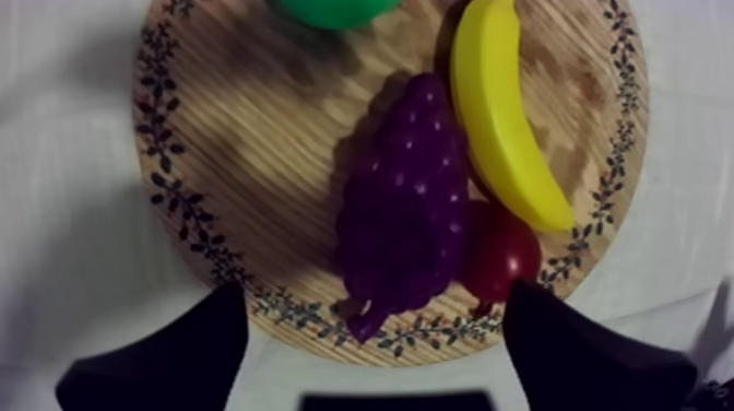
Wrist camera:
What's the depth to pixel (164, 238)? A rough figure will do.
22cm

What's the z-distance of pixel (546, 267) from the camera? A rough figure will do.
26cm

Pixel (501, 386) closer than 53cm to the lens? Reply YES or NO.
YES

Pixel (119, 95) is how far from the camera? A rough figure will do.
20cm

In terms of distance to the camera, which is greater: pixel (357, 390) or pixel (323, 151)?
pixel (357, 390)

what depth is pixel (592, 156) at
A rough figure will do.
25cm

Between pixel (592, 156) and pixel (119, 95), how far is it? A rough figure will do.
30cm

